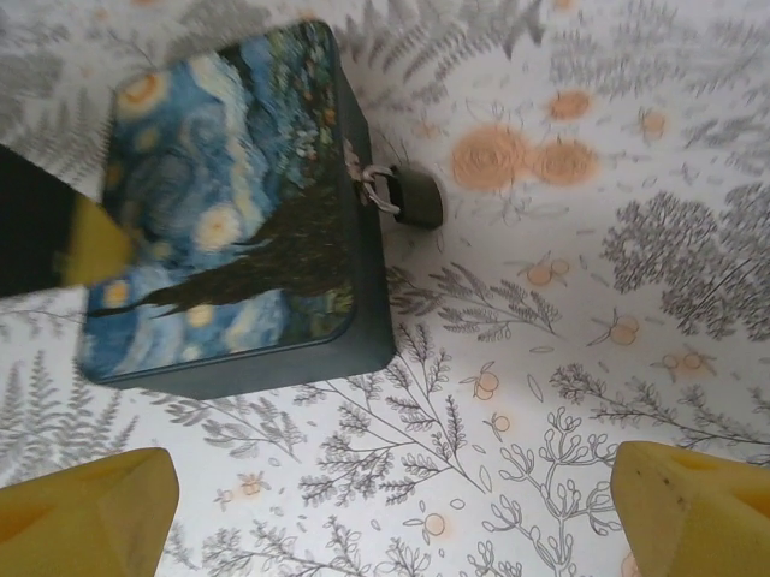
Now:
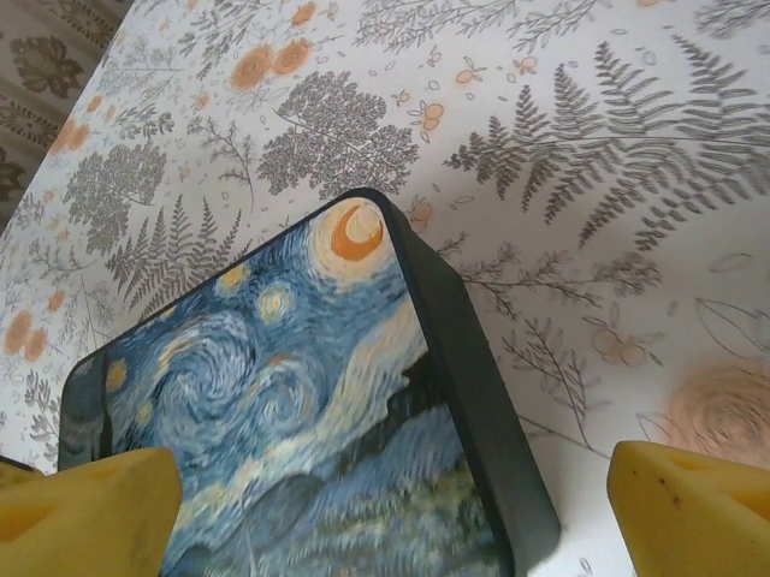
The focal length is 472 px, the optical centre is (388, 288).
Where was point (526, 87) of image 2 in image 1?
out of view
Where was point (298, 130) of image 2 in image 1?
[198, 32]
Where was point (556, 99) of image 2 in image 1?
[388, 4]
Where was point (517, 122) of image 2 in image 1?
[364, 18]
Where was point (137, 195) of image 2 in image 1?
[34, 92]
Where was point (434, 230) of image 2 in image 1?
hidden
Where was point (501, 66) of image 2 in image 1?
out of view
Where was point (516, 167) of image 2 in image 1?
[364, 44]
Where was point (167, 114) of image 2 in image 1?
[61, 26]
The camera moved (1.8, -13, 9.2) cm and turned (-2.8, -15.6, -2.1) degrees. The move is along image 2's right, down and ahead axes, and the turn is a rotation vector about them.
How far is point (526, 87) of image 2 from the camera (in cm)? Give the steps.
In image 1: out of view, so can't triangulate
Depth by eye: about 22.9 cm
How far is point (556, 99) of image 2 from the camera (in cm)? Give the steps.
In image 1: (388, 4)
Lens distortion: small
With the camera's turn undone = (388, 4) rotated by (2.8, 15.6, 2.1) degrees = (534, -39)
Shift in y = -39 - 99 = -138 px
Pixels from centre = -39 - 288 = -327 px
Depth = (focal length * move down - pixels from centre * move ahead) / shift = (472 * (-13) - (-327) * 9.2) / (-138) = (-6136 - (-3008.4)) / (-138) = -3127.6 / (-138) = 22.7 cm
